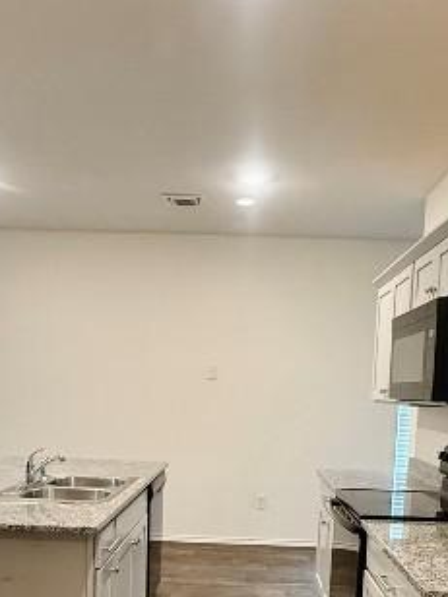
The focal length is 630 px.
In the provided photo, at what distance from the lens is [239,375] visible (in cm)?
578

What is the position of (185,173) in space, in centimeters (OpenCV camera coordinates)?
(-24, -70, 430)

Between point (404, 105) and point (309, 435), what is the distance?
125 inches

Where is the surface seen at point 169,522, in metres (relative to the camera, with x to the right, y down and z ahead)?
(-0.51, 2.07, 5.56)

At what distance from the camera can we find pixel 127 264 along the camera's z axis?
5.96m

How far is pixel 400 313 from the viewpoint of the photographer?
4.08m

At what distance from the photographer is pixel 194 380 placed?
578 centimetres

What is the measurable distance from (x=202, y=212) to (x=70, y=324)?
5.39 ft

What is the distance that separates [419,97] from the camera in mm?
3217

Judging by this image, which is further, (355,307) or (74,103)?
(355,307)

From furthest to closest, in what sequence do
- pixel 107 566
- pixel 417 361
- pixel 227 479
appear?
1. pixel 227 479
2. pixel 417 361
3. pixel 107 566

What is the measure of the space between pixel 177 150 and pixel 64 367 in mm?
2672

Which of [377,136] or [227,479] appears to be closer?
[377,136]

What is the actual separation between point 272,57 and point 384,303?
213cm

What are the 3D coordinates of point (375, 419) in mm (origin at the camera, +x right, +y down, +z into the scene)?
(1382, 1121, 5669)

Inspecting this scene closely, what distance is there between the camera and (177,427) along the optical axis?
18.8ft

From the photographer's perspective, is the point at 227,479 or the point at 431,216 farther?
the point at 227,479

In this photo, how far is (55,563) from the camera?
2392 mm

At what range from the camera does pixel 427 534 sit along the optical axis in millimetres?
2299

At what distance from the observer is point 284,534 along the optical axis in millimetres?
5521

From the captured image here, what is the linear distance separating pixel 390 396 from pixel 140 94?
2071mm

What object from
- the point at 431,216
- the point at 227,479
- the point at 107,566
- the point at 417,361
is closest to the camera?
the point at 107,566

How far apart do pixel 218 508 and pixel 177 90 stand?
12.1 feet
